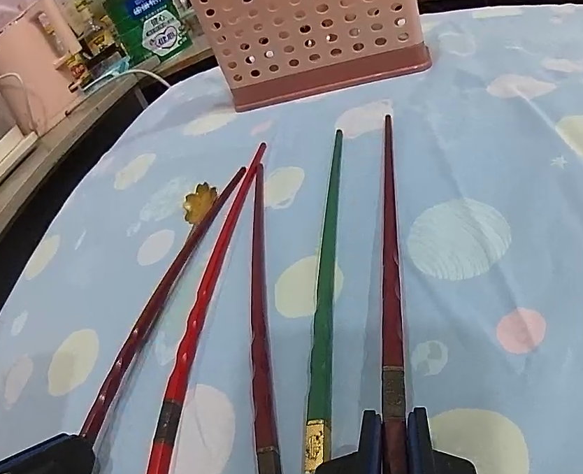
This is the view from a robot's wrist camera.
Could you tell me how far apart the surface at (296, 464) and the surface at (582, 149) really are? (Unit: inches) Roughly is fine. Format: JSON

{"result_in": 8}

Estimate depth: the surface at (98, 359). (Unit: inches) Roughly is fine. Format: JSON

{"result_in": 9}

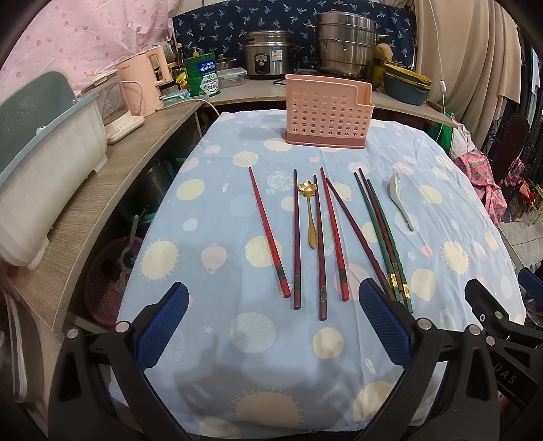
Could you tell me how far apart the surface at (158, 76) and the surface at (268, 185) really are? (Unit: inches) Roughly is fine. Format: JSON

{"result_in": 25}

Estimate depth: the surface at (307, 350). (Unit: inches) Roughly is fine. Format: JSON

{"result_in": 7}

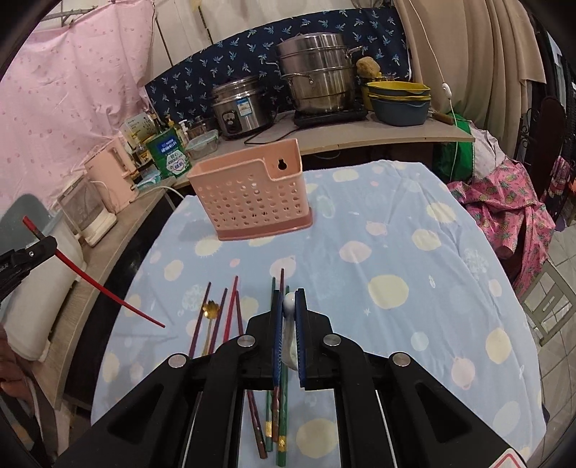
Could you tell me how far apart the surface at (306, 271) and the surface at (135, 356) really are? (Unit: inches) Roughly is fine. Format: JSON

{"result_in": 13}

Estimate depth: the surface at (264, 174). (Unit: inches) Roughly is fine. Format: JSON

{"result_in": 13}

